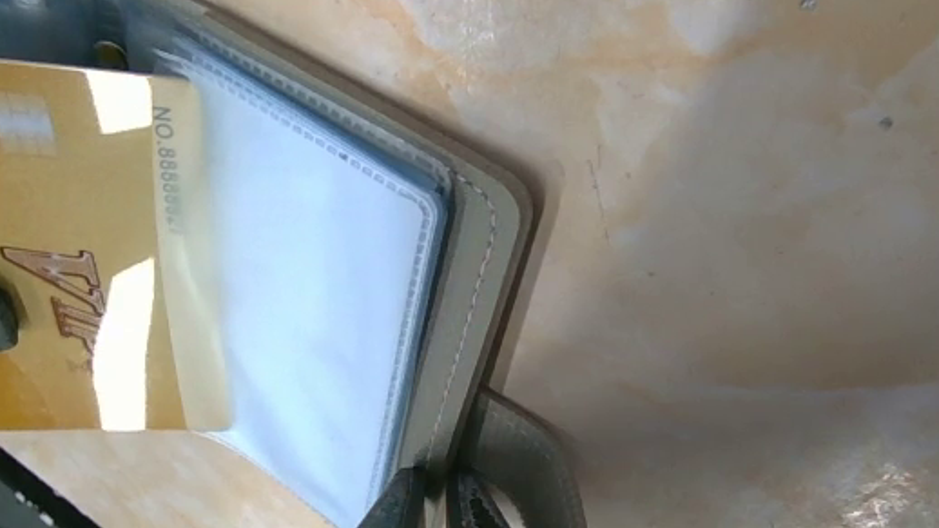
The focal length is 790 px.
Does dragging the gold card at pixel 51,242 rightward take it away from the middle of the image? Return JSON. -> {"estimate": "no"}
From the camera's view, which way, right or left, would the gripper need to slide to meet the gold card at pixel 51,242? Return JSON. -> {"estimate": "left"}
